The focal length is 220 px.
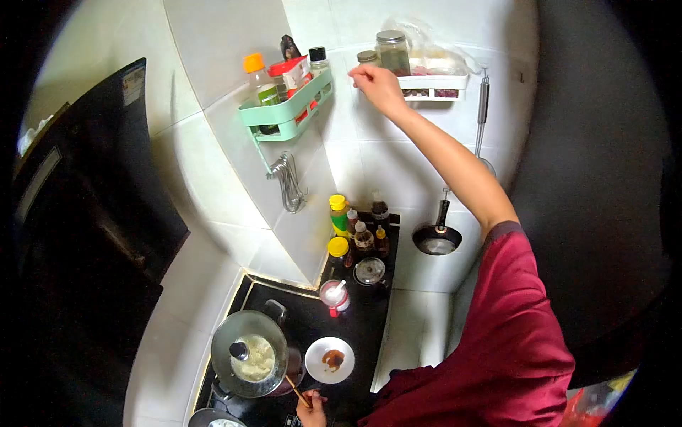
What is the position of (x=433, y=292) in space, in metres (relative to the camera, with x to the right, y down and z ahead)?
(0.635, 0.606, 1.396)

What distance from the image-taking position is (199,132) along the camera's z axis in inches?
11.88

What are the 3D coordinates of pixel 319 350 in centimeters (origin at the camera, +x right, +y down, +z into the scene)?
(-8.1, 45.2, 58.4)

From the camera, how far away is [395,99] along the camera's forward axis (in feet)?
1.001

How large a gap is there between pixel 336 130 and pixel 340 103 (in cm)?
9.2

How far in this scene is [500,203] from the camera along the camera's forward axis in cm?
25.5

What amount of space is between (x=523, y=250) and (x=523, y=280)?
0.049 m

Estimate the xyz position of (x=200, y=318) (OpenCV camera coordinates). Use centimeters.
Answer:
(-49.8, 37.9, 56.0)

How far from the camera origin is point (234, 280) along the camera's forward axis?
73.7 cm

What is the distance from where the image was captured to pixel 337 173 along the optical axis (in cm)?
79.2

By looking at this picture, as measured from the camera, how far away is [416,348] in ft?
3.732

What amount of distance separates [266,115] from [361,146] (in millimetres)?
427

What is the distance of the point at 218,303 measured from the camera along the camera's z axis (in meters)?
0.650

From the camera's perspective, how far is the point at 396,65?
39.3 cm

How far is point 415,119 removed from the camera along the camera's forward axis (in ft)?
0.990
